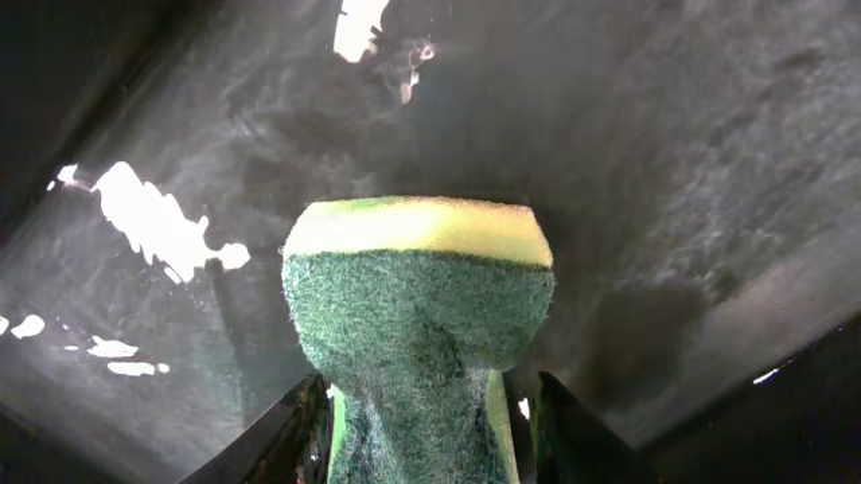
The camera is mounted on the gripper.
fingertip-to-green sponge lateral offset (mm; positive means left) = +1
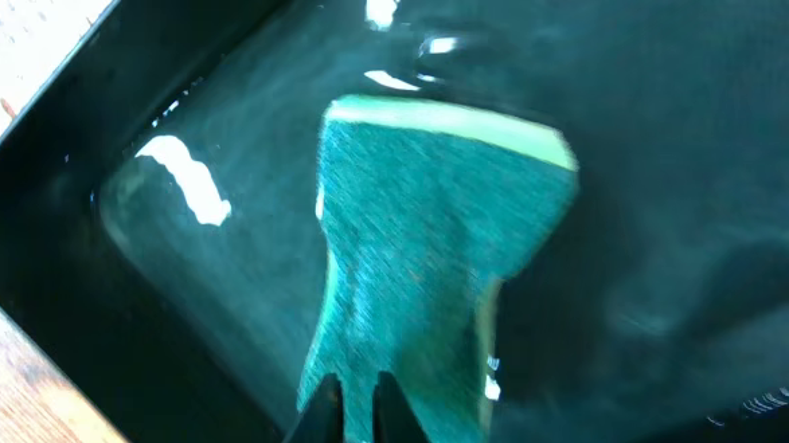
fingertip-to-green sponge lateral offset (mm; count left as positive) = -21
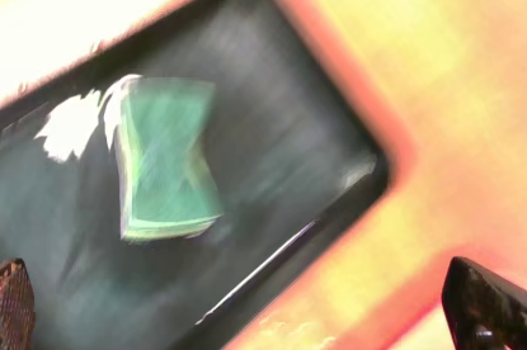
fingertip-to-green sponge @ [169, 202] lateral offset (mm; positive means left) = +46
